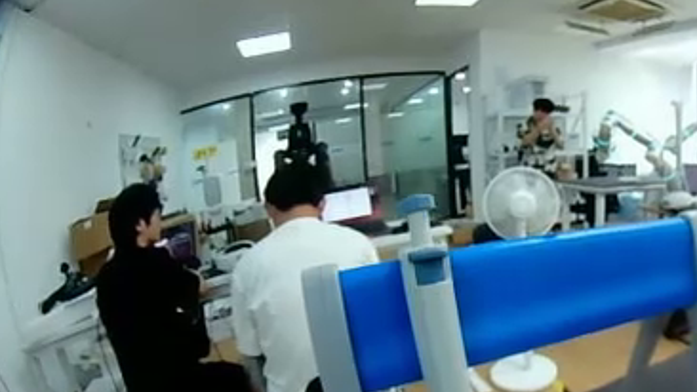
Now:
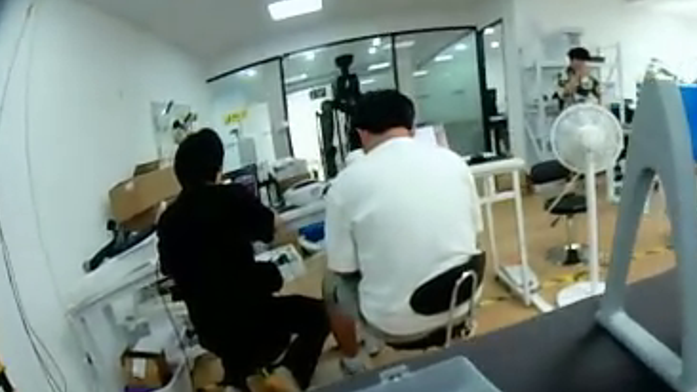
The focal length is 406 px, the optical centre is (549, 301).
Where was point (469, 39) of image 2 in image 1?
[438, 83]
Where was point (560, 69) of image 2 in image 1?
[521, 120]
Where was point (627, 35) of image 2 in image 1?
[595, 83]
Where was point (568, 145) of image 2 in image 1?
[500, 211]
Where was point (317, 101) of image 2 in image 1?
[279, 145]
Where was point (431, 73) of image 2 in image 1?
[403, 116]
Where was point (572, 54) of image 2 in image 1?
[536, 104]
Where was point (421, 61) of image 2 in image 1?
[394, 104]
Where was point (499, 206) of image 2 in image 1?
hidden
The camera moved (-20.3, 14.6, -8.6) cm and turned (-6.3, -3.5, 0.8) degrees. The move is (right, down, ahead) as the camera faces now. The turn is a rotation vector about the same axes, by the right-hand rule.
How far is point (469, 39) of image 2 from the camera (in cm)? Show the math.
In image 1: (438, 83)
Lens distortion: too large to triangulate
Depth ≈ 495.8 cm
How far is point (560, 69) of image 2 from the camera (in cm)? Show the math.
In image 1: (521, 120)
Lens distortion: too large to triangulate
Depth ≈ 417.2 cm
